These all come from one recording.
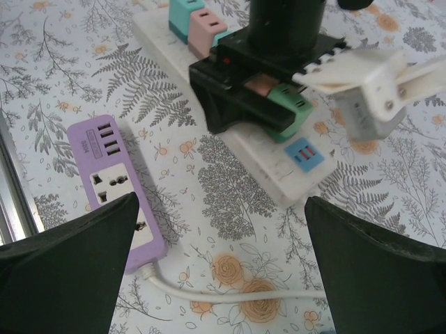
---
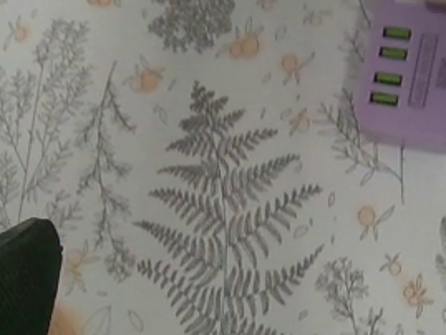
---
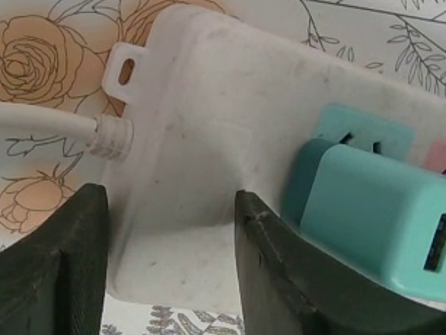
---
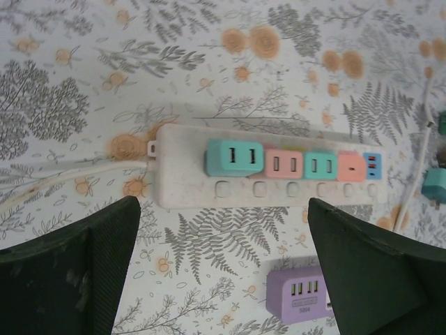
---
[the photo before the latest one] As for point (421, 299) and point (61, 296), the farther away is point (421, 299).
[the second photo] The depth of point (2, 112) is 39.2 cm.
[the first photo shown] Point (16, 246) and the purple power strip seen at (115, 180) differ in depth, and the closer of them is point (16, 246).
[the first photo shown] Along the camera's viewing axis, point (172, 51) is 32.4 cm out.
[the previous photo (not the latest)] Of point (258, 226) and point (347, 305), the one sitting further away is point (258, 226).
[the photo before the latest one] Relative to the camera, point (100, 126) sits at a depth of 15.5 cm.
